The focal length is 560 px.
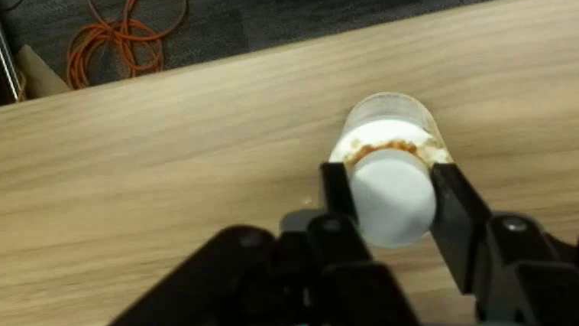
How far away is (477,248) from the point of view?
0.136 meters

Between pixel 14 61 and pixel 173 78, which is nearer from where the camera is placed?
pixel 173 78

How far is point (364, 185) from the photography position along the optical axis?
0.163 metres

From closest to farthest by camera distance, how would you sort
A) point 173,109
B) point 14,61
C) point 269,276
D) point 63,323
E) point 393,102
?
point 269,276, point 393,102, point 173,109, point 63,323, point 14,61

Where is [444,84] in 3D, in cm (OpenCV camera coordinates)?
(7.2, -3.7, 26.0)

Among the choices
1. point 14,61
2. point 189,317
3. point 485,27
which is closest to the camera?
point 189,317

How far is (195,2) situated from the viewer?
4.472 ft

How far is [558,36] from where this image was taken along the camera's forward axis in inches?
9.91

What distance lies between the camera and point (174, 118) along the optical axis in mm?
276

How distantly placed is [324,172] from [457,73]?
5.06 inches

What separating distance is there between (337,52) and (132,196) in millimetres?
125

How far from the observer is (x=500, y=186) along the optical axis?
26.6cm

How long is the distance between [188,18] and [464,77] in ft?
3.958

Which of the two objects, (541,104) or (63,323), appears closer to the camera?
(541,104)

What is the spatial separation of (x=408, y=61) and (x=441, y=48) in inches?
0.63

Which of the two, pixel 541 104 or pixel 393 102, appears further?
pixel 541 104

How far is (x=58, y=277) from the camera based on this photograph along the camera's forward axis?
0.297m

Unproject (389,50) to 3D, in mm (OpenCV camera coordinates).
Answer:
(47, -53, 260)

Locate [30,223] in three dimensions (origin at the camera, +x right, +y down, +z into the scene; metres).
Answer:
(-0.134, 0.031, 0.293)

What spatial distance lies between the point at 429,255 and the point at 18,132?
0.704 feet

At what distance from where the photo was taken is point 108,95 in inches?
10.89

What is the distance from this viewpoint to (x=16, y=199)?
29.1 cm

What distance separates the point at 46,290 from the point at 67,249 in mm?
26
